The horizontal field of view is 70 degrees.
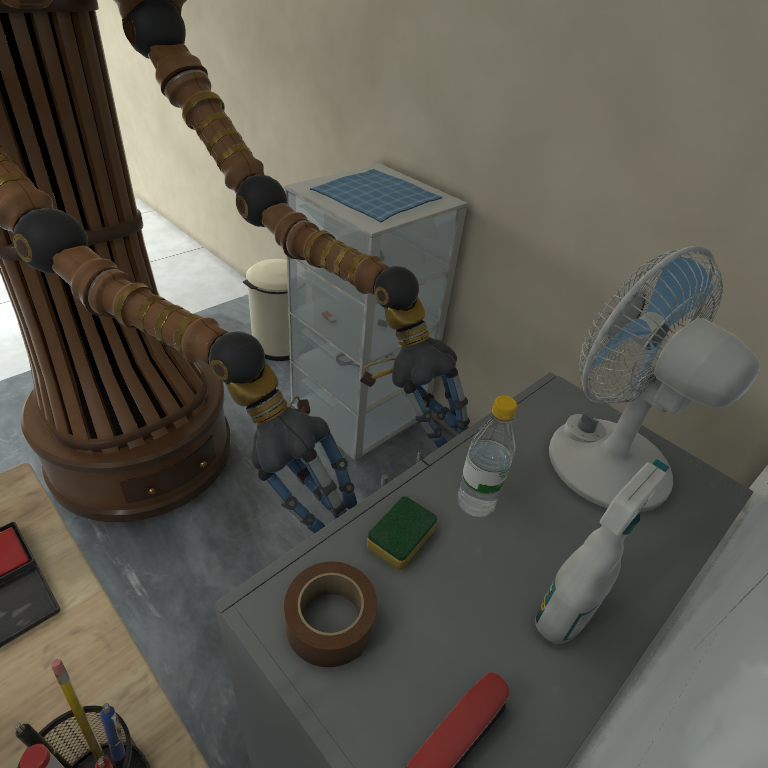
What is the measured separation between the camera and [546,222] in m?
1.49

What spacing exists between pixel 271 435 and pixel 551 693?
50.2 cm

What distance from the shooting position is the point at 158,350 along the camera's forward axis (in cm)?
167.9

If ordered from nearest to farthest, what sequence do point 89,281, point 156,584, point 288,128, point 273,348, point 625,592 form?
point 625,592, point 89,281, point 156,584, point 288,128, point 273,348

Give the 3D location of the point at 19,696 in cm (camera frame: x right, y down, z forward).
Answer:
(-36.3, 31.1, 54.6)

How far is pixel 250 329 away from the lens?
8.391ft

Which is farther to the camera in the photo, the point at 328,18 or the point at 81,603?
the point at 328,18

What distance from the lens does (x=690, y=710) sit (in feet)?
0.86

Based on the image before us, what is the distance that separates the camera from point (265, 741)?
860mm

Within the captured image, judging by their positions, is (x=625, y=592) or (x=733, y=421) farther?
(x=733, y=421)

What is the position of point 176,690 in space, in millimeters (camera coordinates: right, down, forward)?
(-515, 761, 1363)

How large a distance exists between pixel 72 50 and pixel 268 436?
1.03 m

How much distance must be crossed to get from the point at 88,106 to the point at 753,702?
5.124ft

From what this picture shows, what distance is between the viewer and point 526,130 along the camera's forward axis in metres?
1.42

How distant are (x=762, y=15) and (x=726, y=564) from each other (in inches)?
39.93

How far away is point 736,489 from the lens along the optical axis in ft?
3.12

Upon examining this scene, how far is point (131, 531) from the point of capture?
1692 millimetres

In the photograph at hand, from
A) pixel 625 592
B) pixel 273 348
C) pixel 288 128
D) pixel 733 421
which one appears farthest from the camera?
pixel 273 348

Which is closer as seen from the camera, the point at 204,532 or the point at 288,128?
the point at 204,532

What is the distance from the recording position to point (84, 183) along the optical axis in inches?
53.53

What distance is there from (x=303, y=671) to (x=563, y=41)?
138.9 centimetres

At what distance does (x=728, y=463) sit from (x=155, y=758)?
1394 millimetres

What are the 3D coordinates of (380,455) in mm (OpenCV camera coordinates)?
(-13, 263, 2022)
